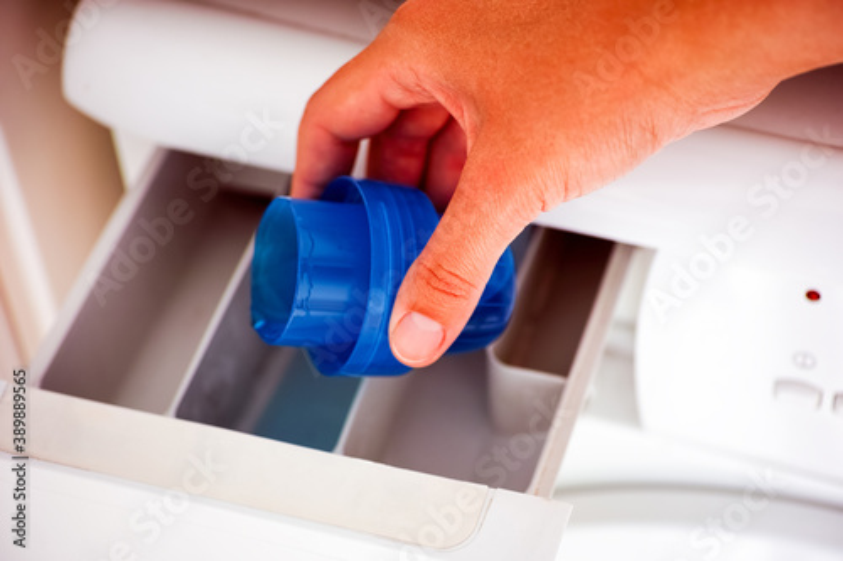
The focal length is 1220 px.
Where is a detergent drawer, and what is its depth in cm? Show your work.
Pixel: (304, 425)
Edges: (41, 354), (567, 435)
Span in pixels = sqrt((567 - 41)**2 + (435 - 354)**2) = 532 px
Physical span ~ 18.3 cm
Distance from the camera = focal length * physical span / span in pixels = 1220 * 18.3 / 532 = 42.0 cm
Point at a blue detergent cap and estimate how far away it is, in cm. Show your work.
Pixel: (353, 275)
Edges: (252, 265), (511, 292)
Span in pixels = sqrt((511 - 252)**2 + (292 - 265)**2) = 260 px
Physical span ~ 7.6 cm
Distance from the camera = focal length * physical span / span in pixels = 1220 * 7.6 / 260 = 35.7 cm
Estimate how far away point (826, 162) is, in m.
0.353
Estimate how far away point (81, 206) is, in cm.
50.1
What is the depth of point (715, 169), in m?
0.355
